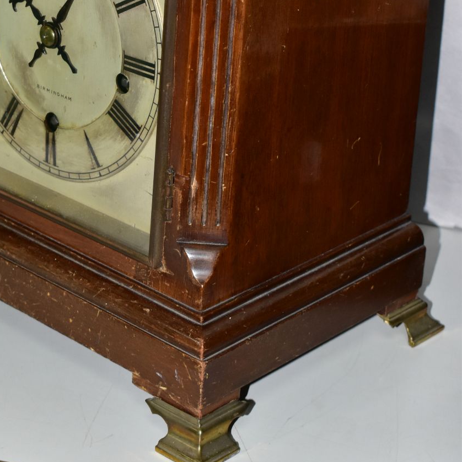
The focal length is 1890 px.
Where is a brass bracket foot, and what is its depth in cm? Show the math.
Pixel: (198, 434)
Opposite edges: (160, 439), (249, 413)
Size in the image = sqrt((249 - 160)^2 + (439 - 413)^2) = 93 px
Real size ≈ 4.3 cm
Depth = focal length * real size / size in the image = 1890 * 4.3 / 93 = 87.4 cm
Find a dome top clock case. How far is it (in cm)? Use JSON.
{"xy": [167, 6], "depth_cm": 84.2}
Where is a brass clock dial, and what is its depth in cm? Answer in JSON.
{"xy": [60, 32], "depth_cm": 91.8}
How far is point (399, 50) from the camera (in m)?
0.930
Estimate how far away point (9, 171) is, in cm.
95.9
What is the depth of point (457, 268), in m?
1.044
